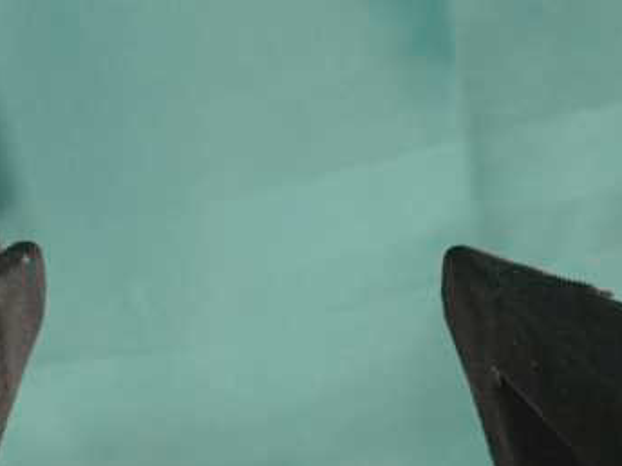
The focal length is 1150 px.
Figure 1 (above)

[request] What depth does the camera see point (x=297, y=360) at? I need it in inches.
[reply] about 19.0 in
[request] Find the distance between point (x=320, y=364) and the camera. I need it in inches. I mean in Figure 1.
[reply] about 19.2 in
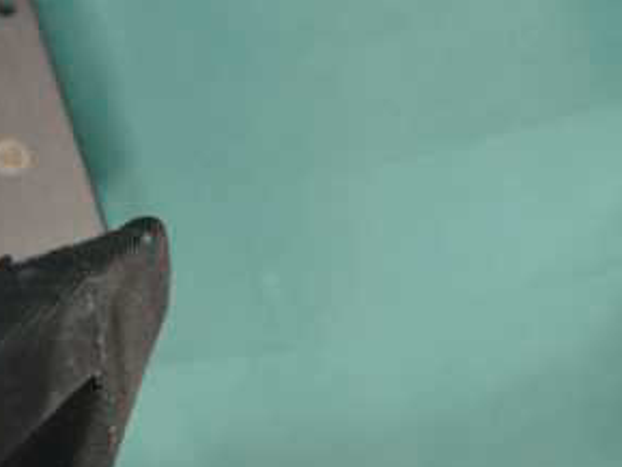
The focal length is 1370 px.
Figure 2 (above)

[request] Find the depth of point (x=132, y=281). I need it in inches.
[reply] about 6.0 in
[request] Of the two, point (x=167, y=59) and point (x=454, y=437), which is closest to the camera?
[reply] point (x=167, y=59)
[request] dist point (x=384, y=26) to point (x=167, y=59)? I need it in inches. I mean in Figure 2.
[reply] about 2.7 in
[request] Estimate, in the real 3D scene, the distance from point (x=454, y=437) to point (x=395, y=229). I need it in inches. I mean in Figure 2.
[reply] about 3.6 in
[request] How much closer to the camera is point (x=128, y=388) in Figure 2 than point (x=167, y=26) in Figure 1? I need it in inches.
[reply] 10.1 in
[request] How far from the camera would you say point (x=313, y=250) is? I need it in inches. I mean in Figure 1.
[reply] about 18.2 in
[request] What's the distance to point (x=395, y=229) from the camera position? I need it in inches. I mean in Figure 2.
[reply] about 18.0 in
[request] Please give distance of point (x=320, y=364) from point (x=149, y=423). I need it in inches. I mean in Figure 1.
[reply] about 3.0 in
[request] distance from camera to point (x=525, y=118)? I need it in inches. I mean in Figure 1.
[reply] about 17.8 in
